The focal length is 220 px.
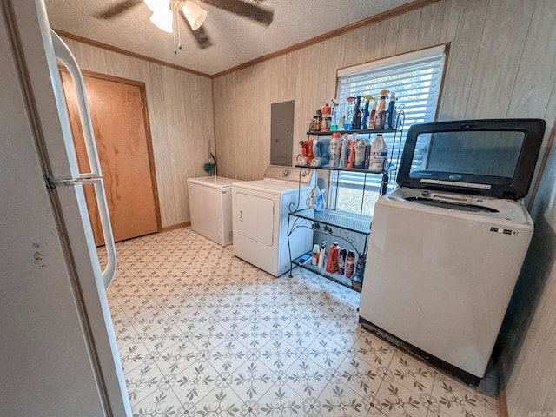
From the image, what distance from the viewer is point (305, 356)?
1.42 meters

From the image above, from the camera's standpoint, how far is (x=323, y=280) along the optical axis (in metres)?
2.28

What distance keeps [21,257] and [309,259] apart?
2.15 metres

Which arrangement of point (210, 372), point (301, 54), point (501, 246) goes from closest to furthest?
1. point (501, 246)
2. point (210, 372)
3. point (301, 54)

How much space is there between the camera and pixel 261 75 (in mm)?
2826

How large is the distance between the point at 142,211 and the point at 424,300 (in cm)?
338

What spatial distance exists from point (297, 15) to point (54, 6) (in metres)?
2.02

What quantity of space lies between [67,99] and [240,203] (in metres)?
2.14

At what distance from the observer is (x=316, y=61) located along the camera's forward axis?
7.56 feet

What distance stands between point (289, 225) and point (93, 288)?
171 cm

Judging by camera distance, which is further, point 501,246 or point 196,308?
point 196,308

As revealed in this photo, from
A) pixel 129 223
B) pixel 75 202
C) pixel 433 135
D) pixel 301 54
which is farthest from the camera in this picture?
pixel 129 223

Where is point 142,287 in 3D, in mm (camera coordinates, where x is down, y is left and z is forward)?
(739, 1277, 2078)

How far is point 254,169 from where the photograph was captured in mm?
3219

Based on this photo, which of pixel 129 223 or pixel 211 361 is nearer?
pixel 211 361

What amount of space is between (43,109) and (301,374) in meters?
1.59

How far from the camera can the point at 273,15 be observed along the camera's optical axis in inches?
73.7

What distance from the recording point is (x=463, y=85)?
5.28 feet

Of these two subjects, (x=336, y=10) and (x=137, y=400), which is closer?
(x=137, y=400)

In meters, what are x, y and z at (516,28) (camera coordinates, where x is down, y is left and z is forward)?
(-1.15, -1.52, 1.41)

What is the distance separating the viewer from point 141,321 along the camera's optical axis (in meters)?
1.68

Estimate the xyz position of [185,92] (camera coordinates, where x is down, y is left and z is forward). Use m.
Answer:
(-1.71, 1.37, 3.27)

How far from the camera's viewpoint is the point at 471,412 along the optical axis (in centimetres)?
113
